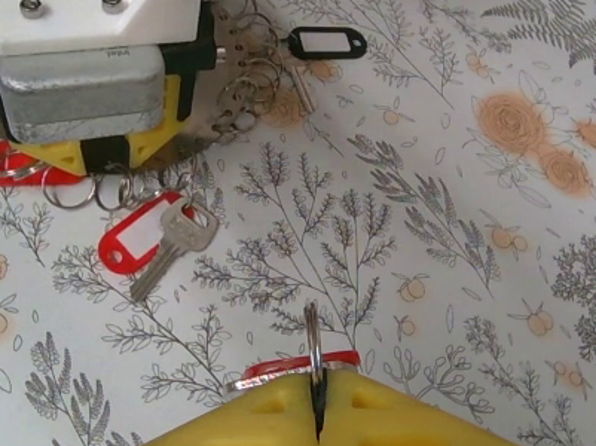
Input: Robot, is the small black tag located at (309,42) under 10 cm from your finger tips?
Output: Nope.
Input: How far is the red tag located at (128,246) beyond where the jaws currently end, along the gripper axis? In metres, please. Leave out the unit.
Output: 0.158
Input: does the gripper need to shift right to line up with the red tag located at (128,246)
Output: Nope.
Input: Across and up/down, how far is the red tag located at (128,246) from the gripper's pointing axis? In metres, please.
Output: 0.082 left and 0.066 down
